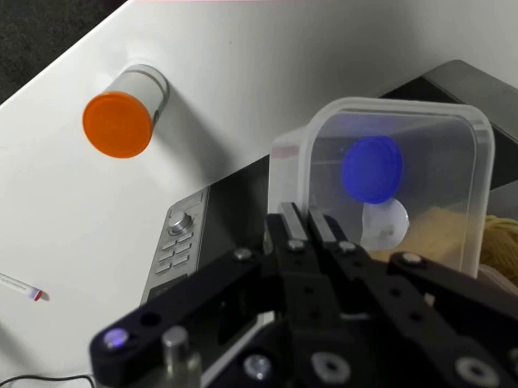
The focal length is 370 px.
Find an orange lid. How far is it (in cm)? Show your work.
Location: (118, 124)
Opposite edges: (85, 108), (149, 140)
Size in the image = √((149 - 85)² + (140 - 108)²) = 72 px
True size ≈ 7.5 cm
Distance = focal length × true size / size in the image = 370 × 7.5 / 72 = 38.5 cm
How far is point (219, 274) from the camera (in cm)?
11.5
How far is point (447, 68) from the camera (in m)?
0.441
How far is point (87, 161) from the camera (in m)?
0.583
